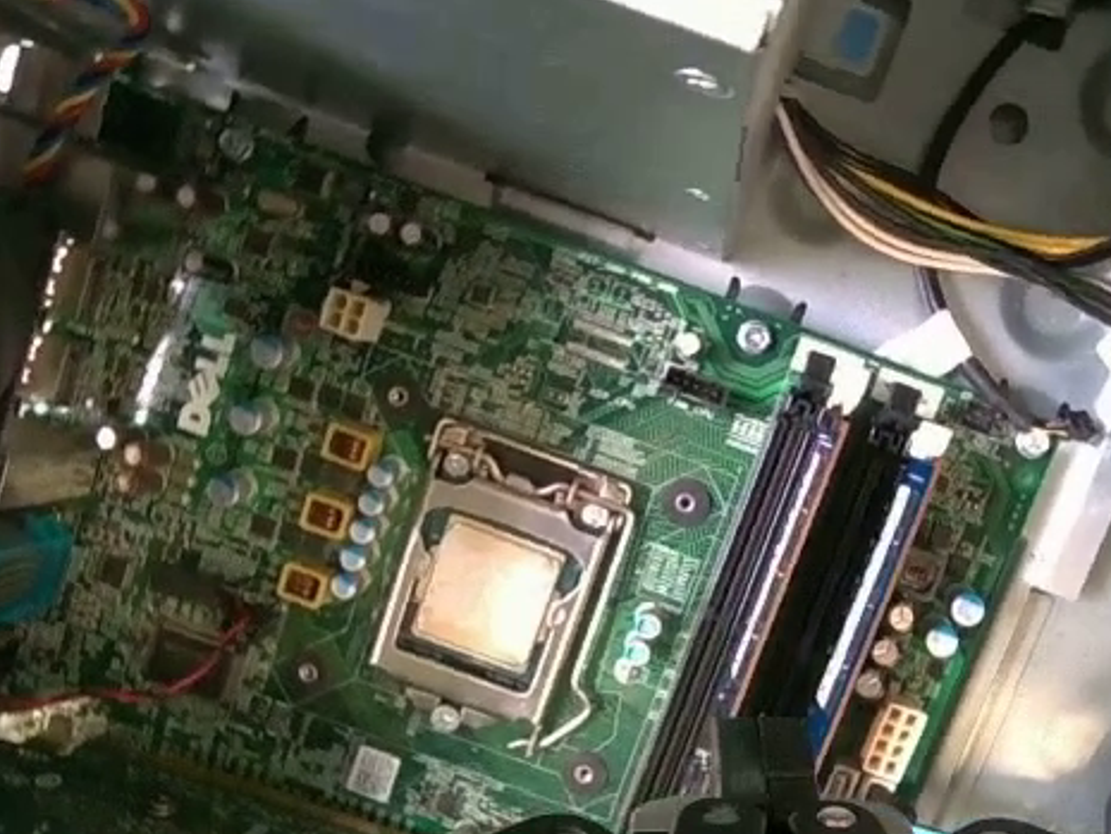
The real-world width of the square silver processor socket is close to 5.0 cm.
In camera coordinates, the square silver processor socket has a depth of 23.2 cm.
